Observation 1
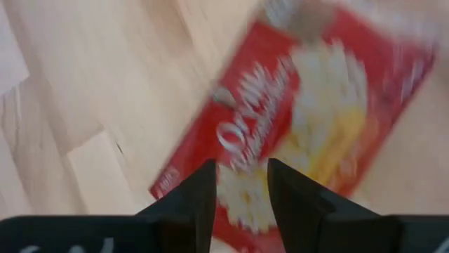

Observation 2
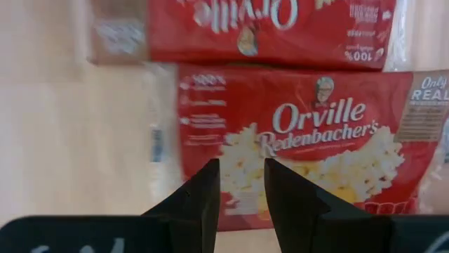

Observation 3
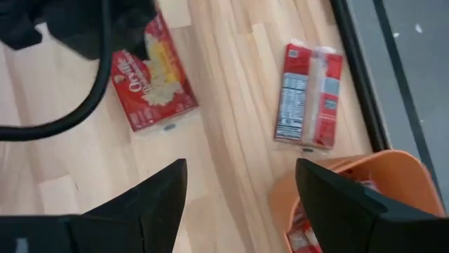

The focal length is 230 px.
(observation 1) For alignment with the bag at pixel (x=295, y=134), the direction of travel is right.
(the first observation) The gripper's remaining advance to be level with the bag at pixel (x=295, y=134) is 1 in.
